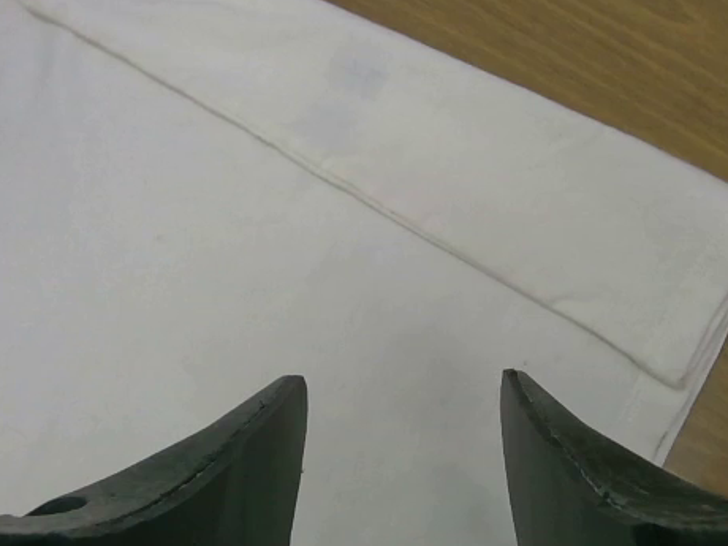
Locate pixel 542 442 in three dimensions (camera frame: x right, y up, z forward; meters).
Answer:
(0.028, -0.026, 0.094)

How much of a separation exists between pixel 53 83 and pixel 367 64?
0.171 meters

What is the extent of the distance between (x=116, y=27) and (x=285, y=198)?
0.450 ft

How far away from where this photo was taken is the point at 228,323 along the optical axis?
11.59 inches

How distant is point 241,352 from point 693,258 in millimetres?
200

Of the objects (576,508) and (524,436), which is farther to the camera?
(524,436)

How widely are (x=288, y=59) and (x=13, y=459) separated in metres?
0.232

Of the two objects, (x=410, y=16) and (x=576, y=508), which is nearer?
(x=576, y=508)

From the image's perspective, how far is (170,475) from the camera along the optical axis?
0.287ft

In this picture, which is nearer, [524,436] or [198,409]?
[524,436]

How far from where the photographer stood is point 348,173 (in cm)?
29.6

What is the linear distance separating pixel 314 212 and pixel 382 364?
7.9cm

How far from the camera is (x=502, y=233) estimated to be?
27.2 centimetres

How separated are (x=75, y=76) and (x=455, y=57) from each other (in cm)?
20.0

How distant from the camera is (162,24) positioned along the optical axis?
338 mm

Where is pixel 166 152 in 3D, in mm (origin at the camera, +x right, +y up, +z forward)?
(-97, 59, 323)

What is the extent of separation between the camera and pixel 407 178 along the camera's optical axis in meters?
0.288

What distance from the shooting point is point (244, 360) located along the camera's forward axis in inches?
11.37

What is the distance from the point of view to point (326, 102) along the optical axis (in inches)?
12.08

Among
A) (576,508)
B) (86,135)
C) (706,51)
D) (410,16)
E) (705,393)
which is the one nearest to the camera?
(576,508)

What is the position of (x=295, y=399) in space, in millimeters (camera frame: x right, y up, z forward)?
(-14, -27, 133)

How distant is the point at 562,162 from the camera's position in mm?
271

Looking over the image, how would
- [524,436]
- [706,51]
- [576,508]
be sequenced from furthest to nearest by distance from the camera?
[706,51] → [524,436] → [576,508]
